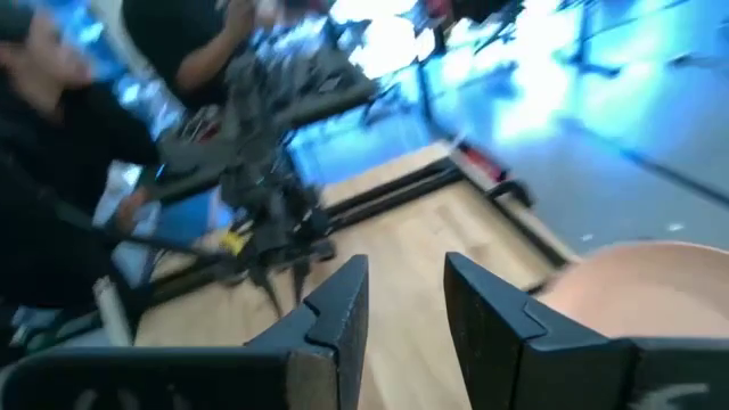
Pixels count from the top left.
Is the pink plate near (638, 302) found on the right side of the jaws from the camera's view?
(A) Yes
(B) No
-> (A)
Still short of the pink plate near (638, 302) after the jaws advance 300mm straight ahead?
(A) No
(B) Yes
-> (A)
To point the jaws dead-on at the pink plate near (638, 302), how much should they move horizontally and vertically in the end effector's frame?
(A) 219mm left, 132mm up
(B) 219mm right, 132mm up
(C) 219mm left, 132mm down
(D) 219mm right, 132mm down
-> (D)
